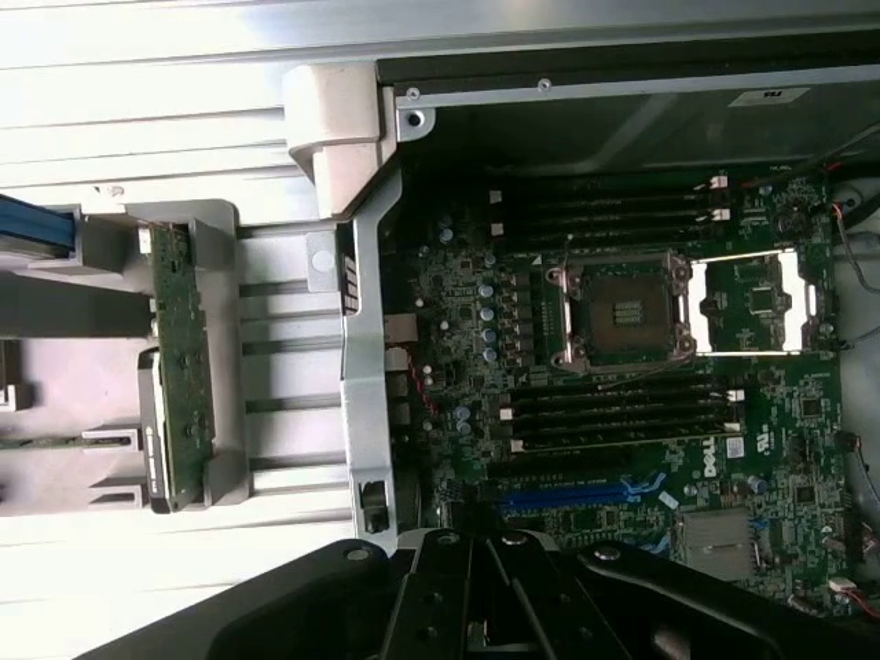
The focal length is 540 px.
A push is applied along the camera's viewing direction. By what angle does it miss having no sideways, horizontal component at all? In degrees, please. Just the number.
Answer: 0
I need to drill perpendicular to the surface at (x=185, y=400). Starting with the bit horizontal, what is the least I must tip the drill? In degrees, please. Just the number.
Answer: 1
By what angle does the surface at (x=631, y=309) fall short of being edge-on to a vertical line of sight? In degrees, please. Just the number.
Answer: 89
